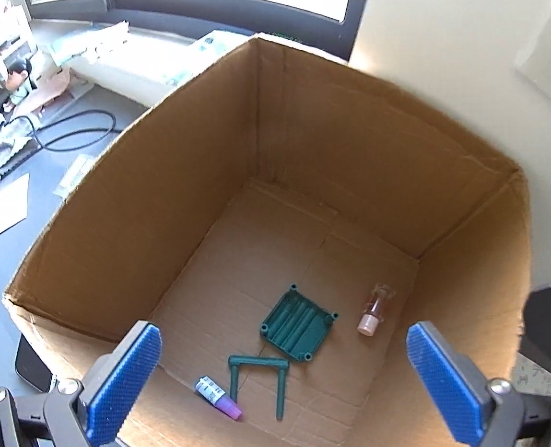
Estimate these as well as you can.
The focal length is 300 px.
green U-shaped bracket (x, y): [259, 361]
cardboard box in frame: true
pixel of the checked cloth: checked cloth not found
